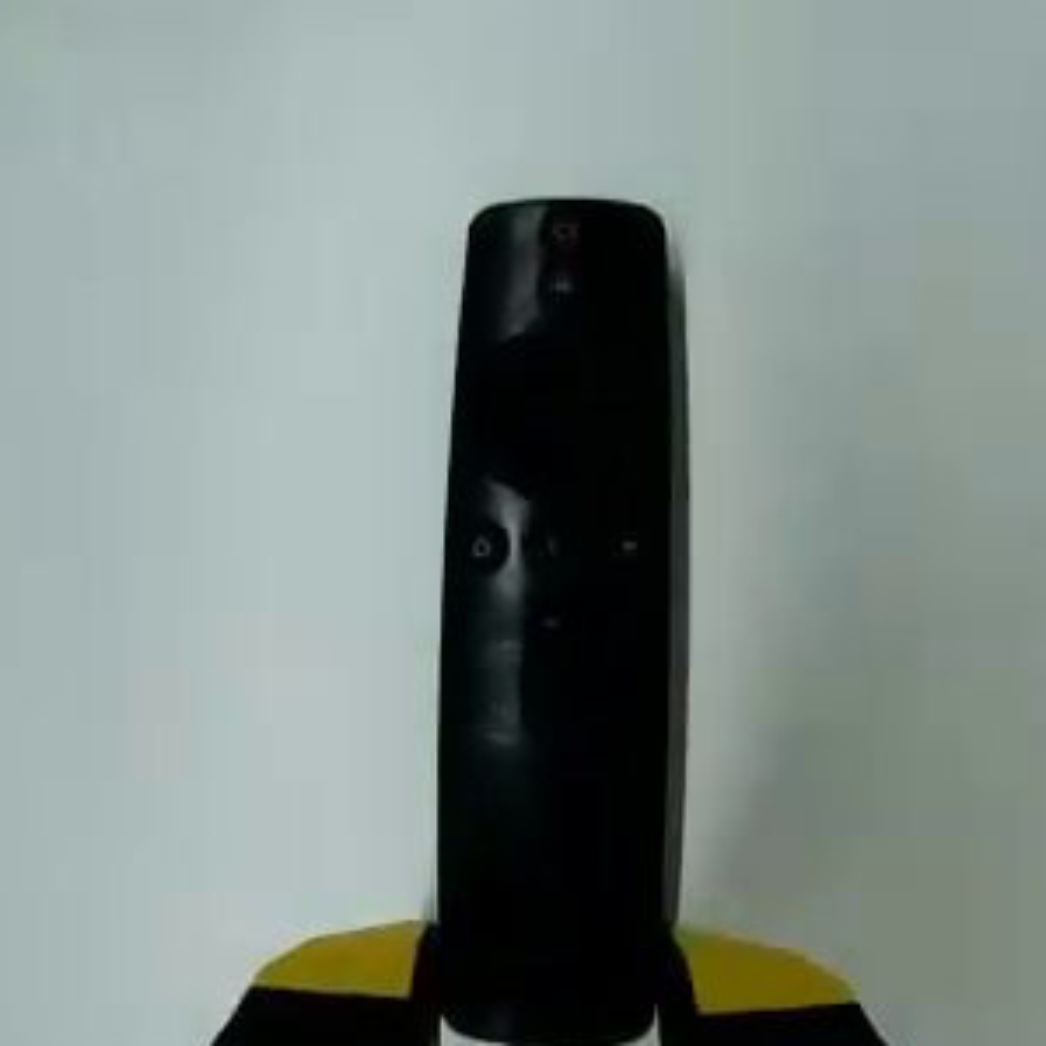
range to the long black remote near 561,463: 12.1cm
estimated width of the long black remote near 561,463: 3.7cm
